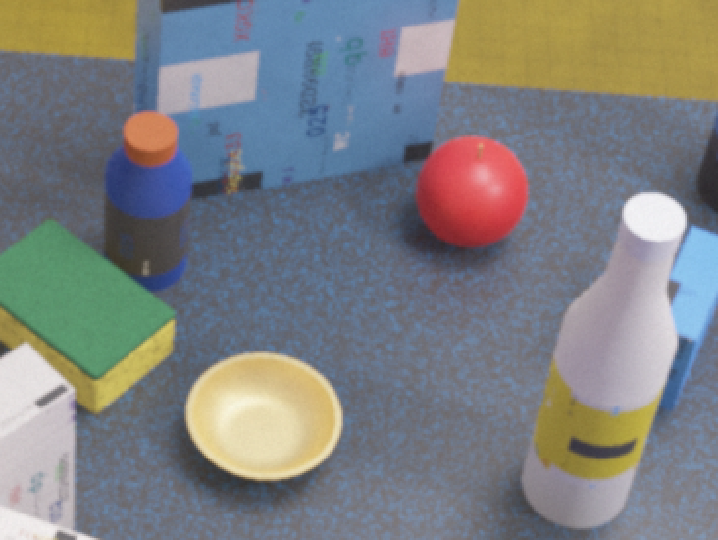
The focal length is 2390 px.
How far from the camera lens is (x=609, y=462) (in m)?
1.30

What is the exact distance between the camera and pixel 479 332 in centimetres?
142.8

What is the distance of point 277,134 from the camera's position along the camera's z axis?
4.757 ft

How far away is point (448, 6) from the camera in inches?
55.53

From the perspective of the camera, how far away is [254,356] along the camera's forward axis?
4.498 feet

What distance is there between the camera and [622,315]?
1220 mm

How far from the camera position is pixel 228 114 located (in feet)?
4.67
